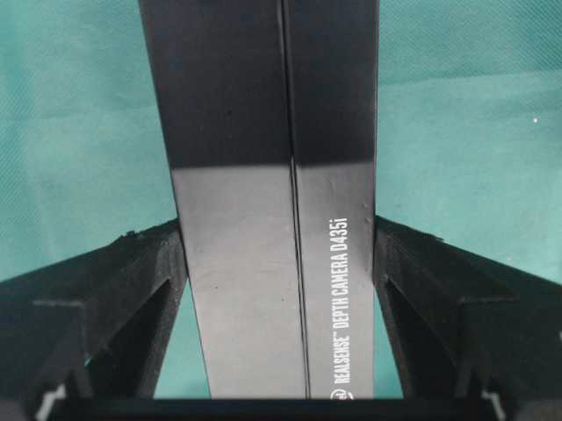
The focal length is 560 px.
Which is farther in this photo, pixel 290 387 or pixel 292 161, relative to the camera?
pixel 290 387

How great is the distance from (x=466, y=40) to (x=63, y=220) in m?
0.199

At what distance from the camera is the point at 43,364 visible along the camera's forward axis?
83 mm

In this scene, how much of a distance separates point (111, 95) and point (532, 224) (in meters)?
0.211

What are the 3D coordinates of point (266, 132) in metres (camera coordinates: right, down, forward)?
(-0.001, -0.018, 0.137)

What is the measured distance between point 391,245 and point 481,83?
5.48 inches

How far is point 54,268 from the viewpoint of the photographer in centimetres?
11.5

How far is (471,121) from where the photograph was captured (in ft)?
0.818

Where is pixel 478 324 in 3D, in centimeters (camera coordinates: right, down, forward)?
(3.2, 1.9, 8.8)

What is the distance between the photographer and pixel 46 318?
0.304 ft

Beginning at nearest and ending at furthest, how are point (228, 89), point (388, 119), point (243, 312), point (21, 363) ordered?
point (21, 363)
point (228, 89)
point (243, 312)
point (388, 119)

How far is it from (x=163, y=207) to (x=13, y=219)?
0.072 metres

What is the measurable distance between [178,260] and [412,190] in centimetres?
14.7

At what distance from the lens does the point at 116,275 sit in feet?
0.367

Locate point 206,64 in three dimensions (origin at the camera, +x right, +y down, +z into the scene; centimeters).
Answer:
(-1.5, -3.3, 13.0)

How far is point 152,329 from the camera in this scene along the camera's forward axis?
0.136 metres

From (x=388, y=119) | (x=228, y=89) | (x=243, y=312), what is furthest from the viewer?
(x=388, y=119)

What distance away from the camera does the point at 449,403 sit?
82 mm

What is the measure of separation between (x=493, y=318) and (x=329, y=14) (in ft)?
0.245

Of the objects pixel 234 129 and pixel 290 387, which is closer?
pixel 234 129

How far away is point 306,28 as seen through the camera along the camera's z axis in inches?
4.99

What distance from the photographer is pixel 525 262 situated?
29.0 centimetres
